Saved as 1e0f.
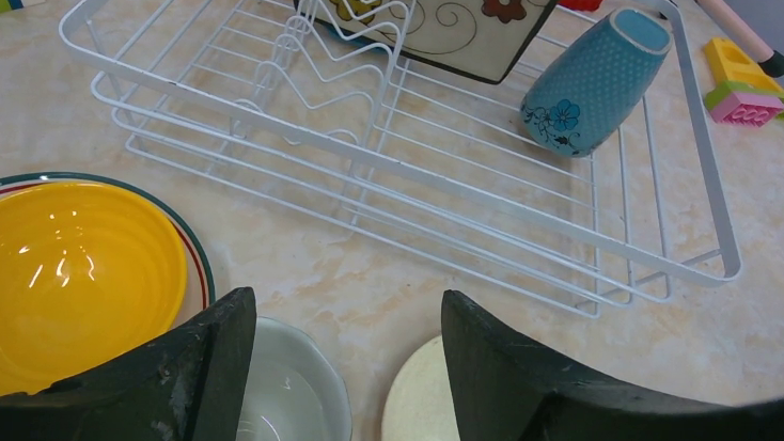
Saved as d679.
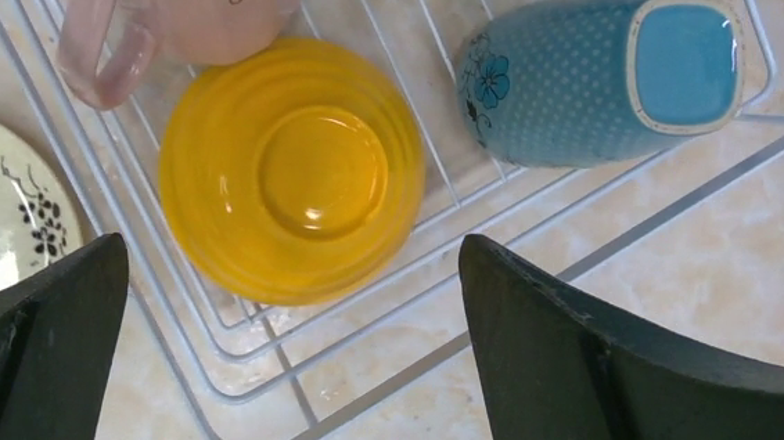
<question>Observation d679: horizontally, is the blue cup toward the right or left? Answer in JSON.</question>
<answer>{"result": "right"}</answer>
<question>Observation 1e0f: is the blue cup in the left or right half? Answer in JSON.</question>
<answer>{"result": "right"}</answer>
